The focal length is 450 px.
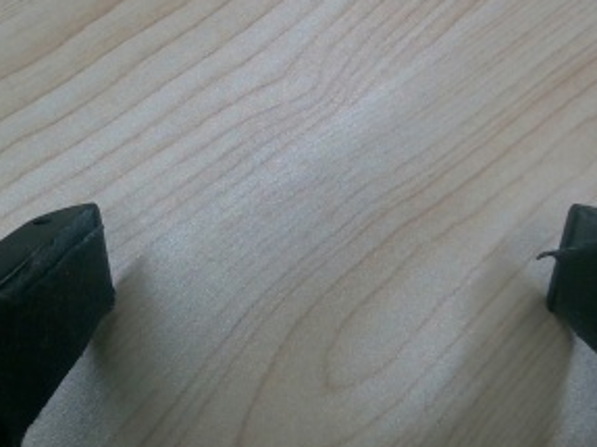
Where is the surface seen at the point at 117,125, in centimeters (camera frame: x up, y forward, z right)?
(2.5, 11.6, -4.6)

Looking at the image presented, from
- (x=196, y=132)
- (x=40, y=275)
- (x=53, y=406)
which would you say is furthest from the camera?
(x=196, y=132)

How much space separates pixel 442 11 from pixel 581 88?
0.044m

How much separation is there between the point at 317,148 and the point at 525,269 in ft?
0.186

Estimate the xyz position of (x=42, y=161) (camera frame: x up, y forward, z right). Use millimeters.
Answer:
(16, 112, -64)

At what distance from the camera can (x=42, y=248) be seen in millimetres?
68

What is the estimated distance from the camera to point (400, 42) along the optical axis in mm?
127

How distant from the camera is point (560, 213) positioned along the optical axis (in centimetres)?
10.9

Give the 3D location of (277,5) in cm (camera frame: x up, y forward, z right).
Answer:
(6.4, 13.2, -0.6)

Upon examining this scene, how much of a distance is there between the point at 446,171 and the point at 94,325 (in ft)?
0.281

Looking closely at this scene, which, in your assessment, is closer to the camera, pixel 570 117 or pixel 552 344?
pixel 552 344

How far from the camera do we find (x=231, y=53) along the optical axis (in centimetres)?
12.5

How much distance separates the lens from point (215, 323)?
0.320ft

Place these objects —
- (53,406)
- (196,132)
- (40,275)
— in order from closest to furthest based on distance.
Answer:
(40,275)
(53,406)
(196,132)

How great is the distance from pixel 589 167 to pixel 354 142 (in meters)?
0.059

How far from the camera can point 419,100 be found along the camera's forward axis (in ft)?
0.393

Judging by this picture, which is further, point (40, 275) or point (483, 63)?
point (483, 63)

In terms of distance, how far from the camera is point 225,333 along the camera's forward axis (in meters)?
0.097

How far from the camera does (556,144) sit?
11.5cm

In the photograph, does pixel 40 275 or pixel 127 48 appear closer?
pixel 40 275

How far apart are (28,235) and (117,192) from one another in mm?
38

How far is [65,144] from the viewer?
0.372 ft
